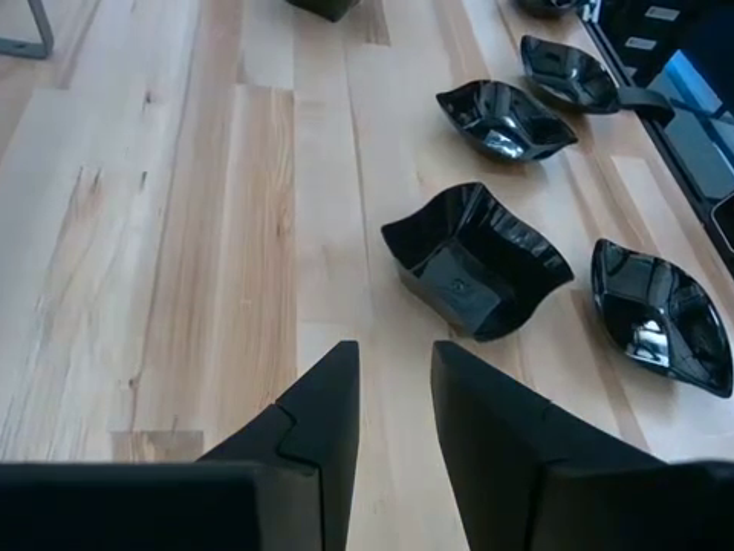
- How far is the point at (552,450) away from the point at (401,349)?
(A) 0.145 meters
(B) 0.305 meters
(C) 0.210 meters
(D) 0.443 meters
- C
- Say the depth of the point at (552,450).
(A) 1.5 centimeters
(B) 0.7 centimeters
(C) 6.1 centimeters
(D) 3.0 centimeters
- C
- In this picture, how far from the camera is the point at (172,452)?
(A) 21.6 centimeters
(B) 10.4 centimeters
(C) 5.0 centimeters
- A
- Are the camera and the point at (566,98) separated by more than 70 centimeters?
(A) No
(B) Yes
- A
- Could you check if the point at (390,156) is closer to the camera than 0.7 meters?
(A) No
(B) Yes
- B
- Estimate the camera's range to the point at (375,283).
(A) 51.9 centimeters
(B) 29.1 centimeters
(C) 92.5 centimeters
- B
